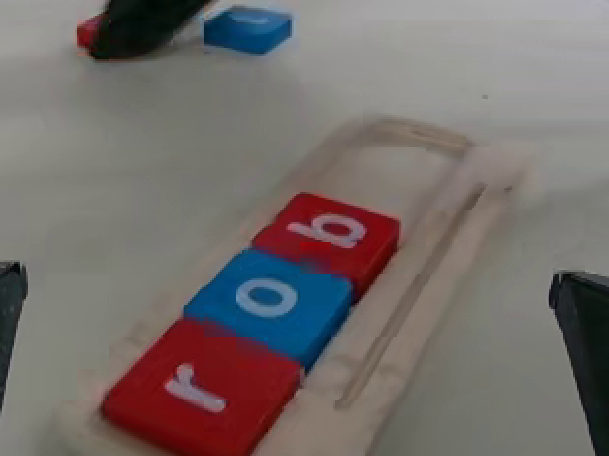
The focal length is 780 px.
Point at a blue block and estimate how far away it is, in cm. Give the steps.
Location: (250, 30)
Endpoints: (203, 24), (289, 35)
Size in pixels = √((289 - 203)² + (35 - 24)²) = 87 px
Actual size ≈ 4.1 cm
Depth = focal length × actual size / size in pixels = 780 × 4.1 / 87 = 36.8 cm
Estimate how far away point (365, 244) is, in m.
0.222
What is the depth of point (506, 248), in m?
0.235
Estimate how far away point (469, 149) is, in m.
0.284
